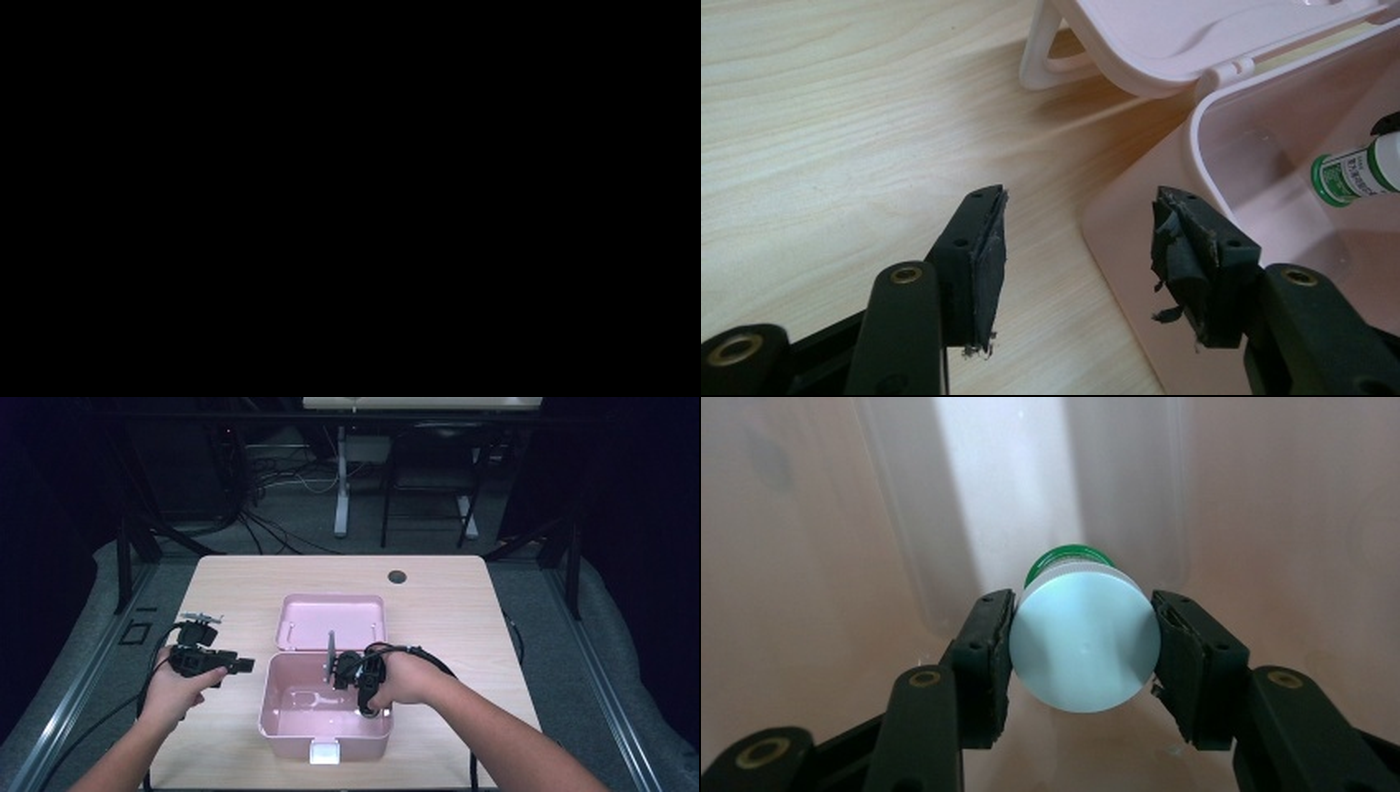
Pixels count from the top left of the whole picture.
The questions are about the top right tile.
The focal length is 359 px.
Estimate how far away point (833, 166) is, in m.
0.208
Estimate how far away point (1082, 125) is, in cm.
26.3
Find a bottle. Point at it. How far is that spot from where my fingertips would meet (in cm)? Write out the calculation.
Where the fingertips would meet: pixel (1081, 221), depth ≈ 11.4 cm
Bottle: pixel (1356, 172), depth ≈ 22.7 cm
Forward = object depth - fingertip depth = 22.7 - 11.4 = 11.3 cm
Right of the fingertips ≈ 18.6 cm
Down from the fingertips ≈ -2.4 cm
Distance = √(forward² + right² + down²) = √(11.3² + 18.6² + (-2.4)²) = 21.9 cm
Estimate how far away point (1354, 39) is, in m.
0.163
